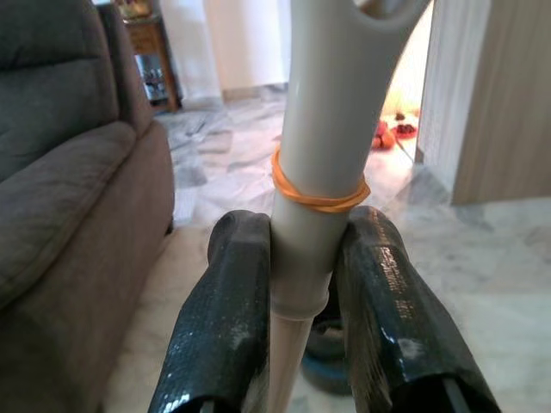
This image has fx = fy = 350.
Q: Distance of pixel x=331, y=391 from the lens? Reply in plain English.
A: Pixel x=331, y=391 sits about 86.4 cm away.
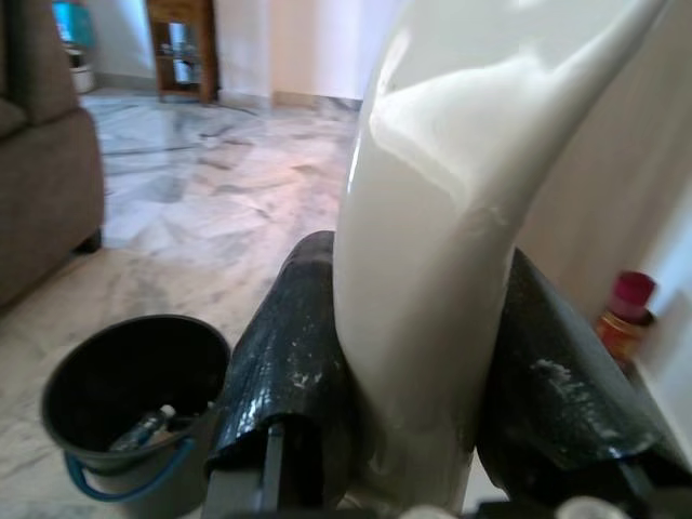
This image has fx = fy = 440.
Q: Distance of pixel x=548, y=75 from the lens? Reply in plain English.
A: Pixel x=548, y=75 sits about 7.5 cm away.
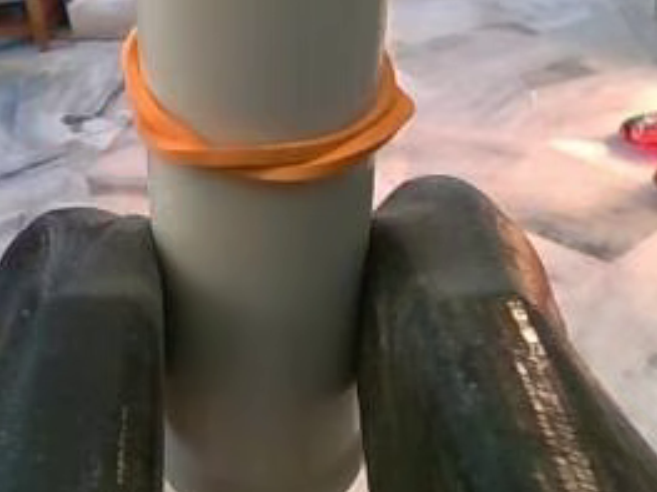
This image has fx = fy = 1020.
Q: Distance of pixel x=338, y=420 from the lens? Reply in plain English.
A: Pixel x=338, y=420 sits about 10.2 cm away.
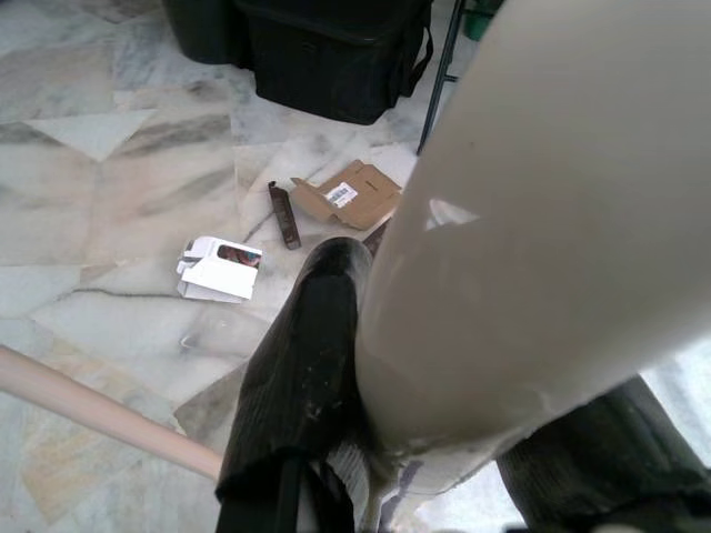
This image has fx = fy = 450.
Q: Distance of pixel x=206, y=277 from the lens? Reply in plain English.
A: Pixel x=206, y=277 sits about 81.9 cm away.
